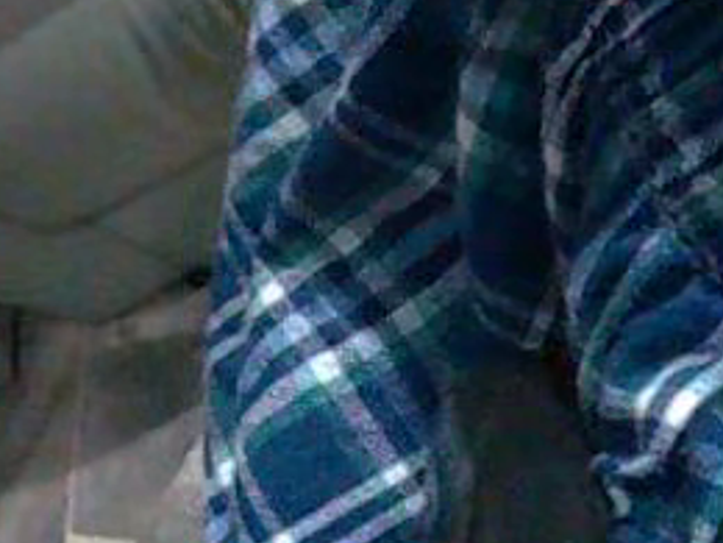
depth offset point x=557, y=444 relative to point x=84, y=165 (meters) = -0.841
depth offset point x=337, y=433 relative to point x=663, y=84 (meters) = 0.036
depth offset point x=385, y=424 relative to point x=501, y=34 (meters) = 0.021
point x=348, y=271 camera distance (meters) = 0.115
